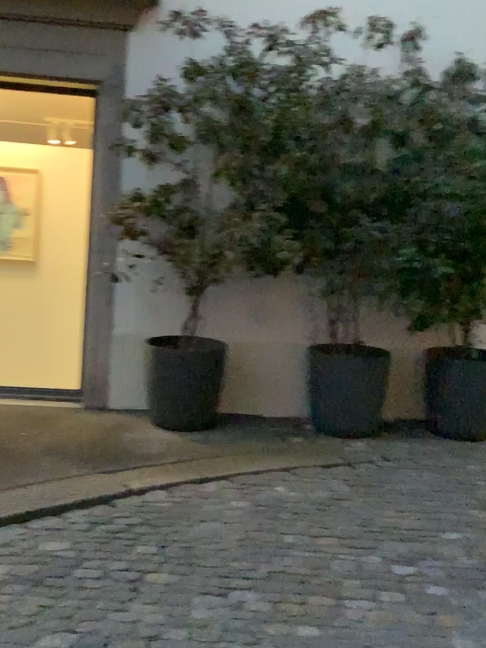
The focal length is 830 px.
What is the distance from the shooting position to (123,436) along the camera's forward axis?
193 inches

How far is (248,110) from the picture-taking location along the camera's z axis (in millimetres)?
4688

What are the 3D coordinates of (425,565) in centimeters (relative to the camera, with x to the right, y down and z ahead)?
(71, 95, 328)

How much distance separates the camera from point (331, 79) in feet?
15.2

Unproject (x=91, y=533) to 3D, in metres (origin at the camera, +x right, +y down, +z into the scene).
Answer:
(-0.63, 0.88, 3.46)

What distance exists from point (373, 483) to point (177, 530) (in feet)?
4.07

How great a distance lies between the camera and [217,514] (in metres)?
3.78

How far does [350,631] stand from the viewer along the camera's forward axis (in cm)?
270

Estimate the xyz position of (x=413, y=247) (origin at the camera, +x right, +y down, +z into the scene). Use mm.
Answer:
(1001, -449, 4928)

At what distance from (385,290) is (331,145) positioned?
91 centimetres

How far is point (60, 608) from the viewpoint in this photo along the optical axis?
2.78 m

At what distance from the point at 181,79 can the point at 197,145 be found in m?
0.40

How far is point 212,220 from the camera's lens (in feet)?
16.0

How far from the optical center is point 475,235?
4838 millimetres

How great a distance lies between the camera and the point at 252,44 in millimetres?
4497
